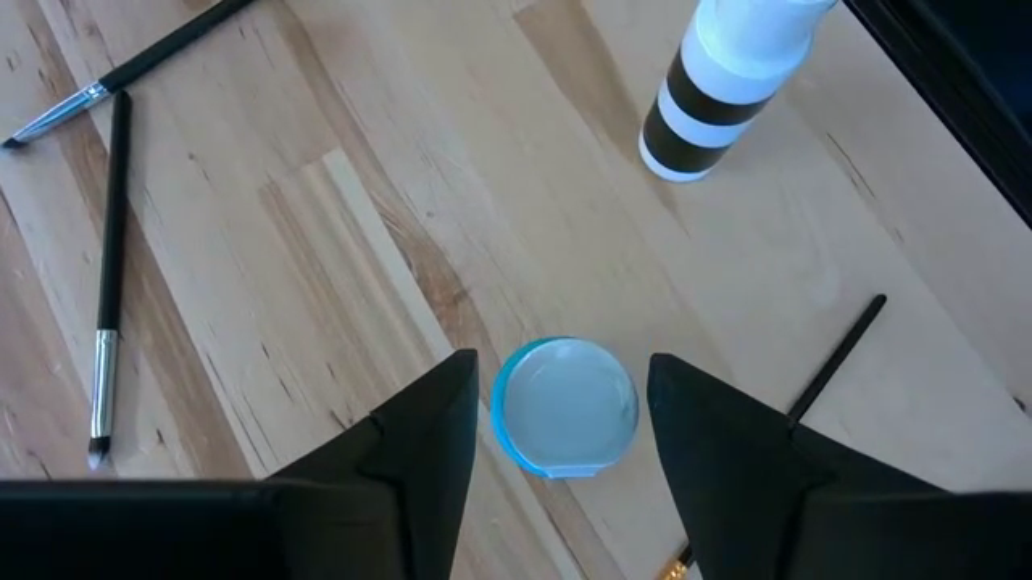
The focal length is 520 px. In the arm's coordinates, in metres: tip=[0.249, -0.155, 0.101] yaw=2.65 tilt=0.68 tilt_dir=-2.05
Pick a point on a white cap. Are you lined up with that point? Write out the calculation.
White cap: pixel (561, 408)
Where the gripper would land if lowered vertically: (568, 385)
Offset right in the picture ≈ -0.003 m
Offset up in the picture ≈ -0.006 m
Picture right, in the arm's axes = (cos(yaw), sin(yaw)) = (cos(2.65), sin(2.65)) = (-0.882, 0.472)
Picture up, in the arm's axes = (-sin(yaw), cos(yaw)) = (-0.472, -0.882)
Move = offset right * picture right + offset up * picture up = -0.003 * (-0.882, 0.472) + (-0.006) * (-0.472, -0.882) = (0.005, 0.004) m
Target = tip + move = (0.249, -0.155) + (0.005, 0.004) = (0.254, -0.151) m
Distance to move = sqrt(0.005^2 + 0.004^2) = 0.006 m
Lined up (within 0.02 m)? 0.006 < 0.02, so yes
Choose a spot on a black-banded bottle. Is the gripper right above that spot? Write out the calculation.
Black-banded bottle: pixel (719, 89)
Where the gripper would land if lowered vertically: (568, 385)
Offset right in the picture ≈ 0.049 m
Offset up in the picture ≈ 0.089 m
Picture right, in the arm's axes = (cos(yaw), sin(yaw)) = (cos(2.65), sin(2.65)) = (-0.882, 0.472)
Picture up, in the arm's axes = (-sin(yaw), cos(yaw)) = (-0.472, -0.882)
Move = offset right * picture right + offset up * picture up = 0.049 * (-0.882, 0.472) + 0.089 * (-0.472, -0.882) = (-0.085, -0.055) m
Target = tip + move = (0.249, -0.155) + (-0.085, -0.055) = (0.164, -0.210) m
Distance to move = sqrt((-0.085)^2 + (-0.055)^2) = 0.101 m
Lined up (within 0.02 m)? 0.101 >= 0.02, so no
